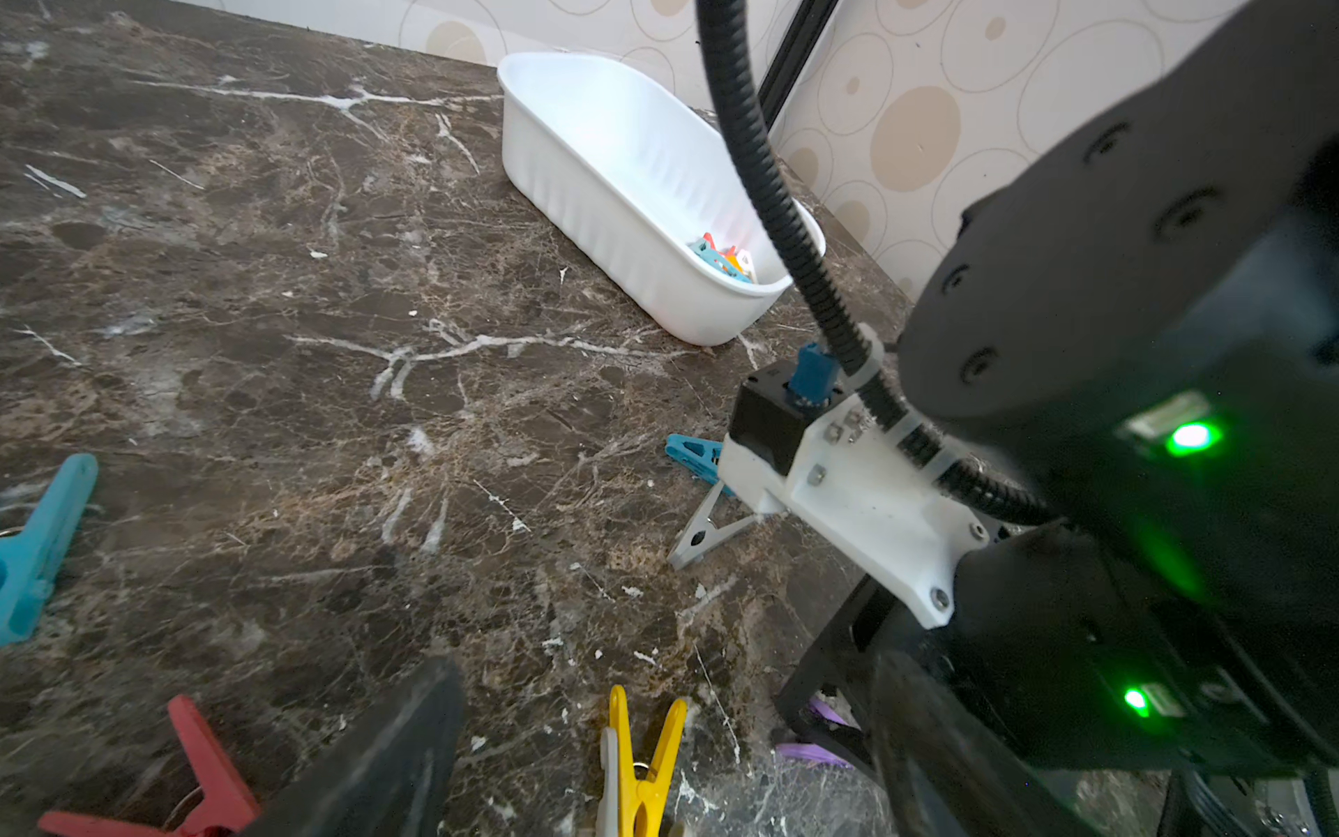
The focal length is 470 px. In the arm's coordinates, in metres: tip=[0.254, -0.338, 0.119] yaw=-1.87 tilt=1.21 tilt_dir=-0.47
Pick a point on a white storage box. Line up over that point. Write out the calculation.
White storage box: pixel (611, 184)
Where the gripper would land: (540, 753)
Offset right in the picture ≈ -0.018 m, ignoring height (the point only appears right of the landing spot because of the viewpoint)
Offset up in the picture ≈ 0.259 m
Picture right, in the arm's axes = (cos(yaw), sin(yaw)) = (cos(-1.87), sin(-1.87)) = (-0.295, -0.956)
Picture up, in the arm's axes = (-sin(yaw), cos(yaw)) = (0.956, -0.295)
Move = offset right × picture right + offset up × picture up = -0.018 × (-0.295, -0.956) + 0.259 × (0.956, -0.295) = (0.253, -0.059) m
Goal = tip + move = (0.254, -0.338) + (0.253, -0.059) = (0.507, -0.397) m
Distance to move = √(0.253² + (-0.059)²) = 0.260 m
Already lined up (within 0.02 m)? 0.260 ≥ 0.02, so no
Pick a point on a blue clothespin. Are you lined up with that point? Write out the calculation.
Blue clothespin: pixel (694, 451)
Where the gripper would land: (540, 753)
Offset right in the picture ≈ 0.066 m
Offset up in the picture ≈ 0.143 m
Picture right, in the arm's axes = (cos(yaw), sin(yaw)) = (cos(-1.87), sin(-1.87)) = (-0.295, -0.956)
Picture up, in the arm's axes = (-sin(yaw), cos(yaw)) = (0.956, -0.295)
Move = offset right × picture right + offset up × picture up = 0.066 × (-0.295, -0.956) + 0.143 × (0.956, -0.295) = (0.117, -0.105) m
Goal = tip + move = (0.254, -0.338) + (0.117, -0.105) = (0.371, -0.443) m
Distance to move = √(0.117² + (-0.105)²) = 0.157 m
Lined up (within 0.02 m)? 0.157 ≥ 0.02, so no
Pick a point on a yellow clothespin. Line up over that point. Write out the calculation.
Yellow clothespin: pixel (644, 797)
Where the gripper would land: (540, 753)
Offset right in the picture ≈ 0.037 m
Offset up in the picture ≈ -0.012 m
Picture right, in the arm's axes = (cos(yaw), sin(yaw)) = (cos(-1.87), sin(-1.87)) = (-0.295, -0.956)
Picture up, in the arm's axes = (-sin(yaw), cos(yaw)) = (0.956, -0.295)
Move = offset right × picture right + offset up × picture up = 0.037 × (-0.295, -0.956) + (-0.012) × (0.956, -0.295) = (-0.022, -0.032) m
Goal = tip + move = (0.254, -0.338) + (-0.022, -0.032) = (0.232, -0.370) m
Distance to move = √((-0.022)² + (-0.032)²) = 0.039 m
Already lined up (within 0.02 m)? 0.039 ≥ 0.02, so no
